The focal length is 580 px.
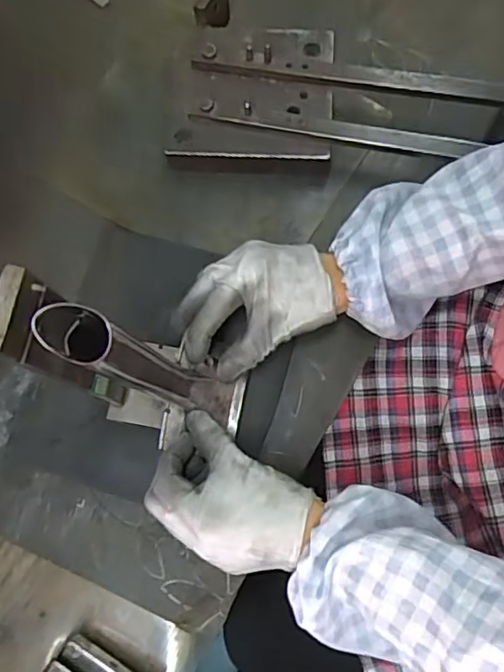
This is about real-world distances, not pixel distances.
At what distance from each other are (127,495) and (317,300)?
0.212m

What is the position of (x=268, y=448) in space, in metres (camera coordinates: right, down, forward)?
(0.014, 0.089, 0.456)

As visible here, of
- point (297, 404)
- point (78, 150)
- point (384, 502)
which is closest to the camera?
point (384, 502)

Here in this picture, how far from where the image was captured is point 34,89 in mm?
538

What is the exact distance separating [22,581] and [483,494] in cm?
36.9

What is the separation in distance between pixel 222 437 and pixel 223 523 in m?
0.064

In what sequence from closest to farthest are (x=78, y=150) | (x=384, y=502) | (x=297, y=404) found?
(x=384, y=502)
(x=297, y=404)
(x=78, y=150)

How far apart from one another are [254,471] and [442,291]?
197 mm

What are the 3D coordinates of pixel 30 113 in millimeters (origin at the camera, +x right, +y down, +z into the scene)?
(-192, -195, 532)

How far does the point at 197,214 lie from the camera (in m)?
0.506

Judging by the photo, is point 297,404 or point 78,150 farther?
point 78,150

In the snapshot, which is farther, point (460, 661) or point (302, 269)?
point (302, 269)

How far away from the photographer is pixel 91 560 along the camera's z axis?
1.460ft

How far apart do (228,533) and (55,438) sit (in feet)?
0.572

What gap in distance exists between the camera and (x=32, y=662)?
1.419 feet

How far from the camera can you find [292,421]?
46.1cm

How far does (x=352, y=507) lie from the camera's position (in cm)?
36.8

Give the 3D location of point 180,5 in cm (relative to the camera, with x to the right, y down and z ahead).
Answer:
(-6.3, -30.3, 54.4)

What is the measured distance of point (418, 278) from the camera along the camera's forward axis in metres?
0.425

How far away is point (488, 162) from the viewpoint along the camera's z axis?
1.324ft

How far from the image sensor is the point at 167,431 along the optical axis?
16.63 inches

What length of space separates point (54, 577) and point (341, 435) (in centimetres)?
25.9

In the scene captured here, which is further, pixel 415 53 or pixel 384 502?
pixel 415 53
